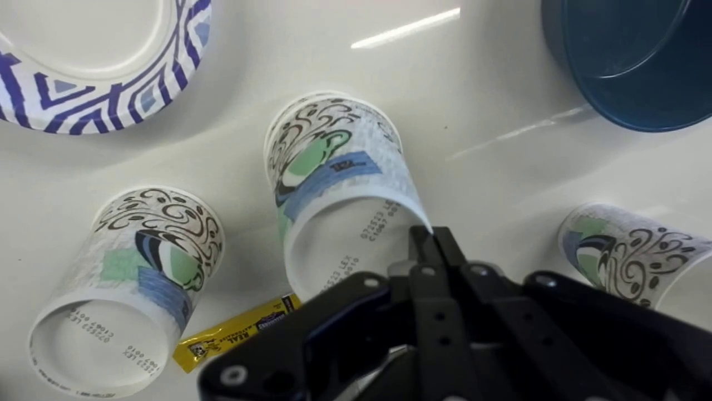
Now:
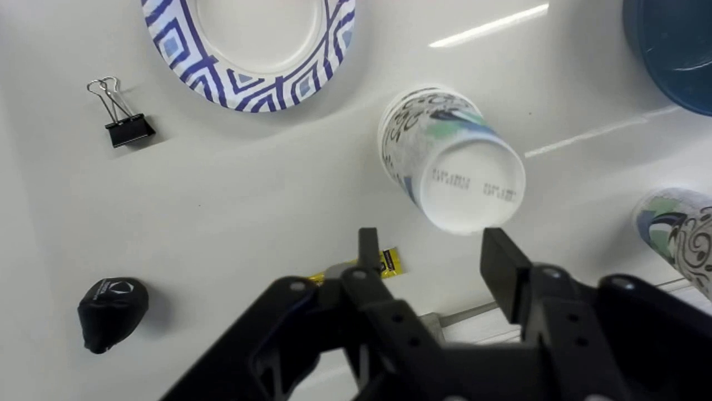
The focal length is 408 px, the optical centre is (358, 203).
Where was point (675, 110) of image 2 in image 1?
[597, 121]
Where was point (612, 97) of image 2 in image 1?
[534, 108]
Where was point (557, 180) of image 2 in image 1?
[480, 202]
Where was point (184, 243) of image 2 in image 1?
[4, 309]
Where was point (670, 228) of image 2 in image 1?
[599, 253]
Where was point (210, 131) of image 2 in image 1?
[24, 159]
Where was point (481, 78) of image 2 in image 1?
[388, 86]
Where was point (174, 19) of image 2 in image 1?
out of view
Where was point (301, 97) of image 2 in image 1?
[144, 112]
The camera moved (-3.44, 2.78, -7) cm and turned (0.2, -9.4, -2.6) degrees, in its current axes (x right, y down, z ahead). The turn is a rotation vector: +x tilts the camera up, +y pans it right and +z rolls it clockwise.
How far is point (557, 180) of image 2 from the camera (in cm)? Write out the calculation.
Same point in image 1: (480, 202)
Lens distortion: small
Without the rotation = (480, 202) rotated by (-0.2, 9.4, 2.6) degrees = (557, 211)
Shift in y = 211 - 180 = 31 px
Pixels from centre = 211 - 203 = 8 px
Depth = (focal length × move down - pixels from centre × move ahead) / shift = (408 × 2.78 - 8 × (-7)) / 31 = (1134.24 - (-56)) / 31 = 1190.24 / 31 = 38.4 cm
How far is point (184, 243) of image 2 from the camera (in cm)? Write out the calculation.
Same point in image 1: (4, 309)
Lens distortion: small
Without the rotation = (4, 309) rotated by (-0.2, 9.4, 2.6) degrees = (104, 285)
Shift in x = 104 - 184 = -80 px
Pixels from centre = 104 - 358 = -254 px
Depth = (focal length × move right - pixels from centre × move ahead) / shift = (408 × (-3.44) - (-254) × (-7)) / (-80) = (-1403.52 - 1778) / (-80) = -3181.52 / (-80) = 39.8 cm
